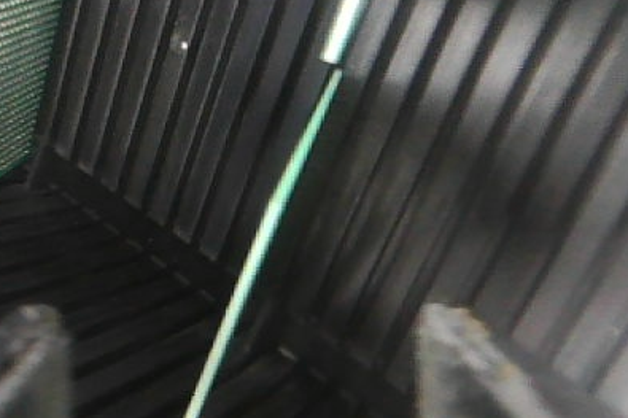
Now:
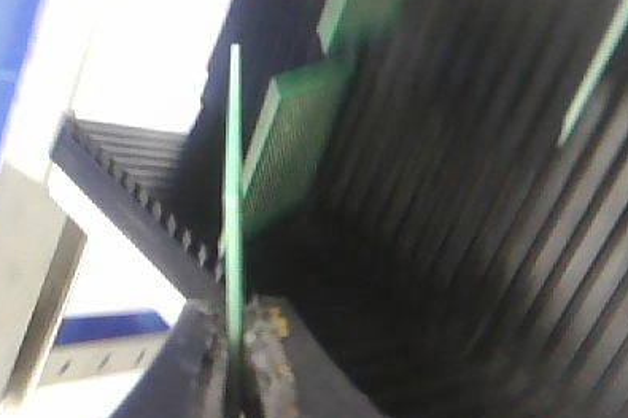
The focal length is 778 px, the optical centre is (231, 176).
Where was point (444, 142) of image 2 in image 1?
[191, 73]
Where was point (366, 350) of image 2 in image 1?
[90, 389]
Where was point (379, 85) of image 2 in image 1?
out of view
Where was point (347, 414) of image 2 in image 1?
on the gripper
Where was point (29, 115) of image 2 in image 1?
out of view
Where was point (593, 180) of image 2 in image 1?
[380, 117]
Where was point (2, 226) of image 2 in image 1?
out of view
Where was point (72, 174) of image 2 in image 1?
out of view
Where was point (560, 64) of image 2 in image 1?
out of view
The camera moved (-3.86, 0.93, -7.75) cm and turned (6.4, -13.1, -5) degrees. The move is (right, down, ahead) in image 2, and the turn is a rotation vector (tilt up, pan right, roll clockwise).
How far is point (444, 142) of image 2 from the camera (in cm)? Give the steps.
Match in image 1: (191, 73)
Lens distortion: small
Corrected for the turn = (191, 73) rotated by (-6.4, 13.1, 5) degrees = (375, 165)
Disparity in x = 375 - 444 = -69 px
Pixels from centre = 375 - 231 = 144 px
Depth = (focal length * move right - pixels from centre * move ahead) / disparity = (778 * (-3.86) - 144 * (-7.75)) / (-69) = (-3003.08 - (-1116)) / (-69) = -1887.08 / (-69) = 27.3 cm
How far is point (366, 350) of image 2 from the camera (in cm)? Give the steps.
Match in image 1: (90, 389)
Lens distortion: small
Corrected for the turn = (90, 389) rotated by (-6.4, 13.1, 5) degrees = (245, 475)
Disparity in y = 475 - 350 = 125 px
Pixels from centre = 475 - 176 = 299 px
Depth = (focal length * move down - pixels from centre * move ahead) / disparity = (778 * 0.93 - 299 * (-7.75)) / 125 = (723.54 - (-2317.25)) / 125 = 3040.79 / 125 = 24.3 cm
